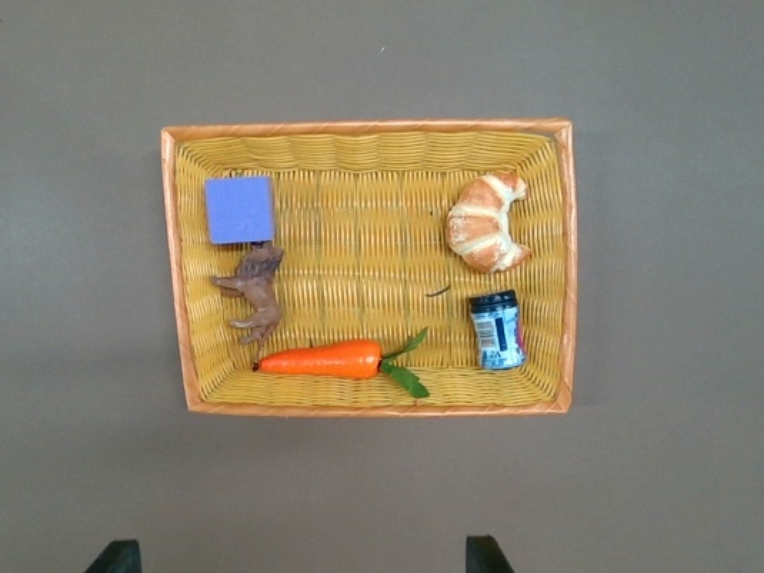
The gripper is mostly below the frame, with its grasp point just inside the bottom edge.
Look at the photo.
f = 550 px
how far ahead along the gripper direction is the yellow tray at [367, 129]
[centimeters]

37.4 centimeters.

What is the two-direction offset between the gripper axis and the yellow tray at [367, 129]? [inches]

1.5 inches right, 8.6 inches up.

